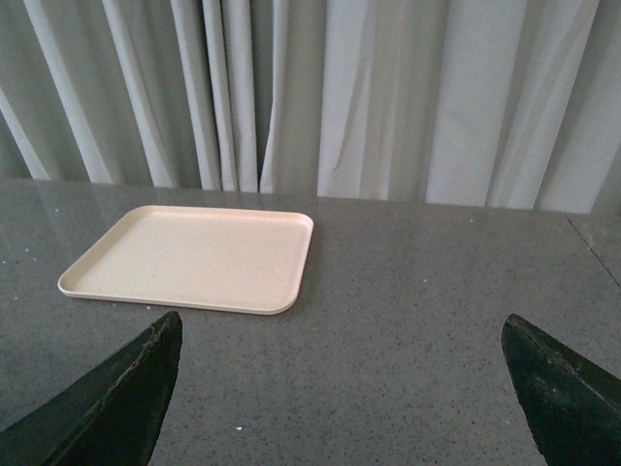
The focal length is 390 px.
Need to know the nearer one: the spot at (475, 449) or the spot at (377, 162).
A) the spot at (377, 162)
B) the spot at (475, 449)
B
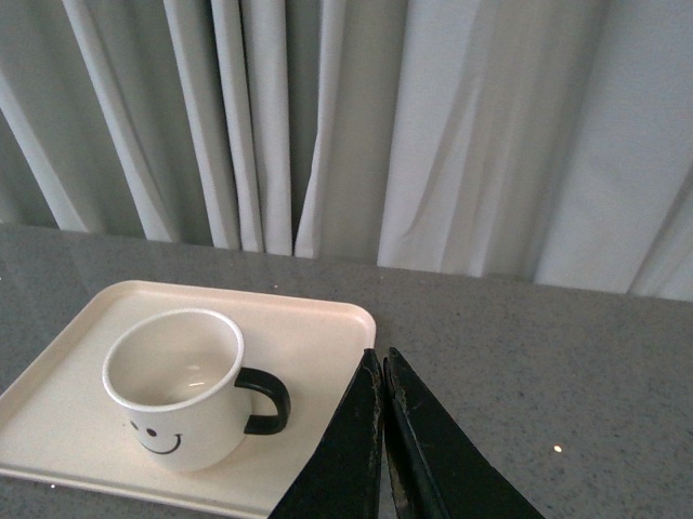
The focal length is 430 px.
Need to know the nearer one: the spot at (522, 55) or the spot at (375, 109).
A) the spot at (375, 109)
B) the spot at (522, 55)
B
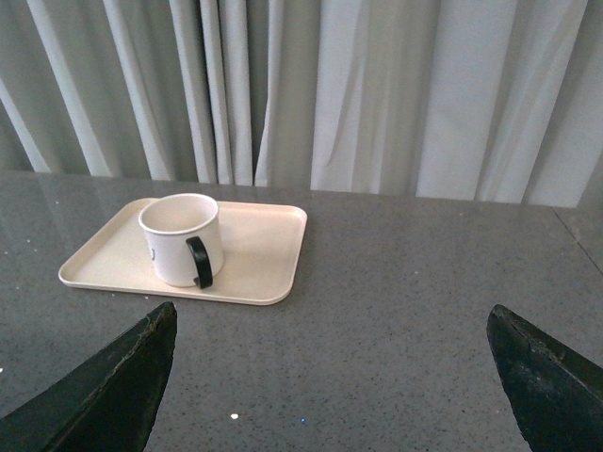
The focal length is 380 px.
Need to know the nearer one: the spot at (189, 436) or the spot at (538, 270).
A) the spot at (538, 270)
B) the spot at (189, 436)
B
